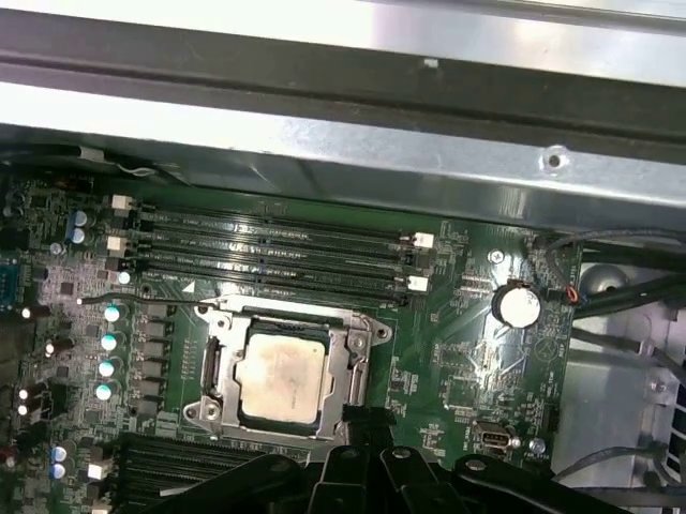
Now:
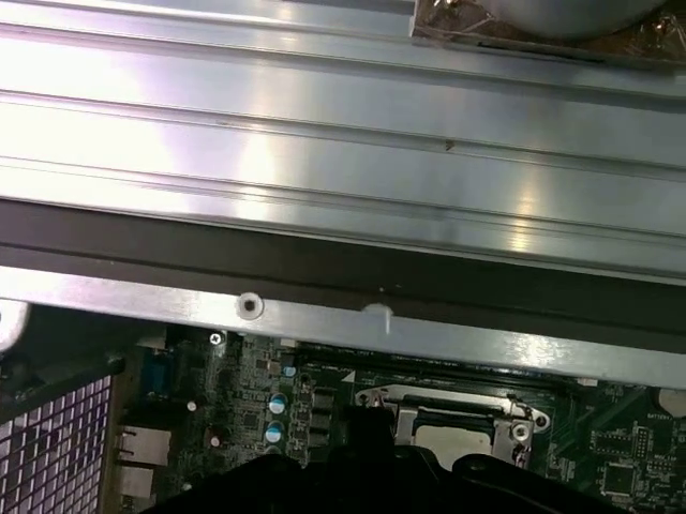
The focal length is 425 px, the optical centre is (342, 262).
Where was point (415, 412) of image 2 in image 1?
[248, 321]
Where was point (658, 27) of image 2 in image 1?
out of view
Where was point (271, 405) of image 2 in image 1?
[106, 313]
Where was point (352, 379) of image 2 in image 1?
[192, 289]
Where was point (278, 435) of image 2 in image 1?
[113, 343]
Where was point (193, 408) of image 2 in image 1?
[28, 316]
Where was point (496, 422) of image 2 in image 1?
[332, 331]
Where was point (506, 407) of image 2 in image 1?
[346, 318]
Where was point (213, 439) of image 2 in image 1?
[48, 346]
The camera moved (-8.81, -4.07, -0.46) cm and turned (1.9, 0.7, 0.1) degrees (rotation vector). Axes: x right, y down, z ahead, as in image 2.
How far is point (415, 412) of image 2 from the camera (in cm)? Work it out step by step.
In image 1: (248, 321)
Lens distortion: small
Without the rotation = (248, 321) rotated by (-1.9, -0.7, -0.1) degrees = (242, 336)
Disparity in x = 242 - 415 = -173 px
Pixels from centre = 242 - 342 = -100 px
Depth = (focal length × move right - pixels from centre × move ahead) / disparity = (425 × (-8.81) - (-100) × (-0.46)) / (-173) = (-3744.25 - 46) / (-173) = -3790.25 / (-173) = 21.9 cm
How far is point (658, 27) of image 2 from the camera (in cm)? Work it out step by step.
In image 1: out of view, so can't triangulate
Depth ≈ 24.2 cm
